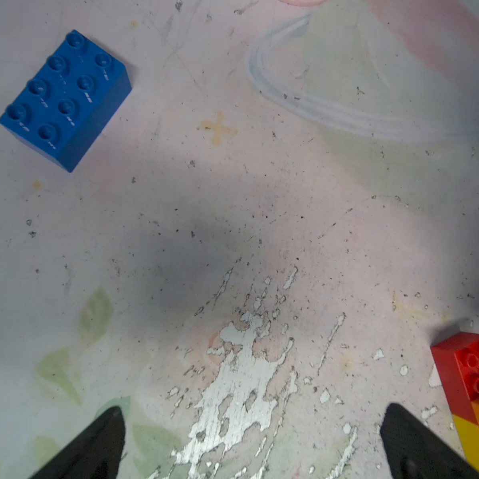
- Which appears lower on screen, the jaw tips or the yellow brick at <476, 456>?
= the yellow brick at <476, 456>
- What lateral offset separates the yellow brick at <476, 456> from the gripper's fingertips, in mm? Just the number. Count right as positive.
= 152
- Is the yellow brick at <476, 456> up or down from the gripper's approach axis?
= down
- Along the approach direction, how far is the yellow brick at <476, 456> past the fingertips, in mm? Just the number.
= 43
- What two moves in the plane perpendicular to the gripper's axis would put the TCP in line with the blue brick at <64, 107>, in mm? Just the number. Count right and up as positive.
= (-103, 90)
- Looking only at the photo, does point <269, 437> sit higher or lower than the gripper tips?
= lower
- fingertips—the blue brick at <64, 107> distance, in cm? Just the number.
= 17.1
